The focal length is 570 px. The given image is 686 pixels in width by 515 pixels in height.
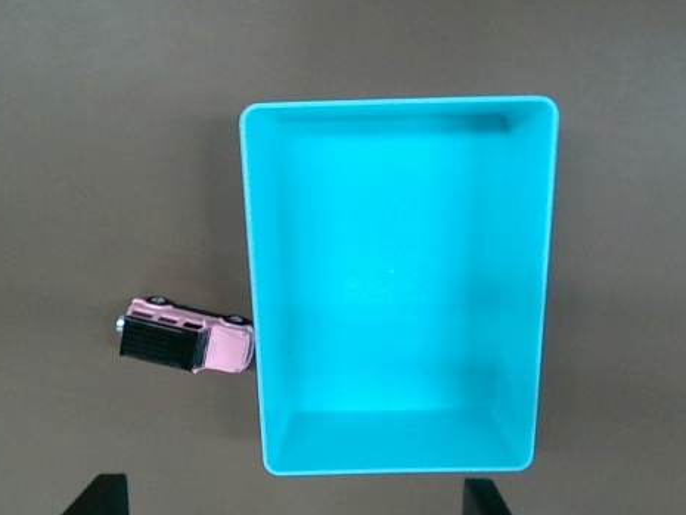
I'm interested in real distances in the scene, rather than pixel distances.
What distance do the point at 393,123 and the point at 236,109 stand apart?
14.5 centimetres

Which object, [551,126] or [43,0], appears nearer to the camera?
[551,126]

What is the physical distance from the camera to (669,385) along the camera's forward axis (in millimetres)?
584

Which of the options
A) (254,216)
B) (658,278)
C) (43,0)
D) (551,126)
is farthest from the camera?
(658,278)

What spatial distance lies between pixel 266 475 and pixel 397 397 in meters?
0.17

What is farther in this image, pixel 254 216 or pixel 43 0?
pixel 43 0

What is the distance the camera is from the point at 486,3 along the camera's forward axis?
511 millimetres

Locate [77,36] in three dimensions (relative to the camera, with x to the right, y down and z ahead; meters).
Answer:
(-0.240, -0.200, 0.519)

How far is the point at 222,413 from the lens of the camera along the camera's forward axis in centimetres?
59.7

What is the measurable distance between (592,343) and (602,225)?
0.395 feet

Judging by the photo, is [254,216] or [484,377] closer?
[254,216]

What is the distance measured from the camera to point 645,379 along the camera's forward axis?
22.95 inches

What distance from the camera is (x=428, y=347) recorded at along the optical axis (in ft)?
1.89

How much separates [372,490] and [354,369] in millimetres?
145

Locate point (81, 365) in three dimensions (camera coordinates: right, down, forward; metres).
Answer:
(-0.273, 0.113, 0.587)

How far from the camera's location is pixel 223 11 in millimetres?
514

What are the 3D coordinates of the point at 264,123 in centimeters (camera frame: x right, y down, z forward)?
(-6.8, -11.6, 49.8)

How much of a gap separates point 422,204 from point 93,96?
32.2 centimetres

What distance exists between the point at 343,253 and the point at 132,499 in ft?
1.20

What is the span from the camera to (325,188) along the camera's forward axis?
0.54 meters

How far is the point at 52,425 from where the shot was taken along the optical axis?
1.973ft

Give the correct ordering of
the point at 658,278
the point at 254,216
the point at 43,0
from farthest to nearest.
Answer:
the point at 658,278 → the point at 43,0 → the point at 254,216

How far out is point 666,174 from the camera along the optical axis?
1.772ft
